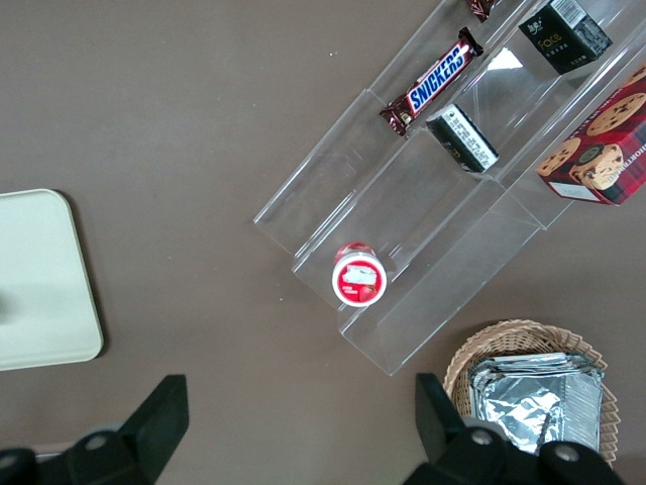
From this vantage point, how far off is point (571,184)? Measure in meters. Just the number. 0.337
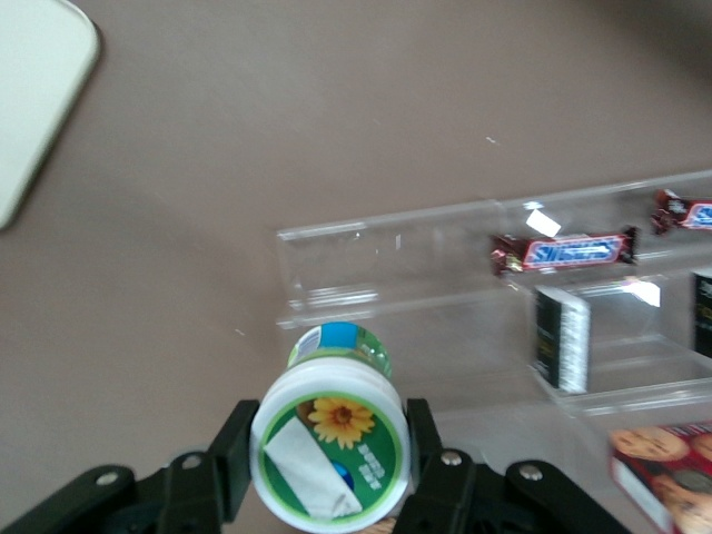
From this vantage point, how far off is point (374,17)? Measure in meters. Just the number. 0.445
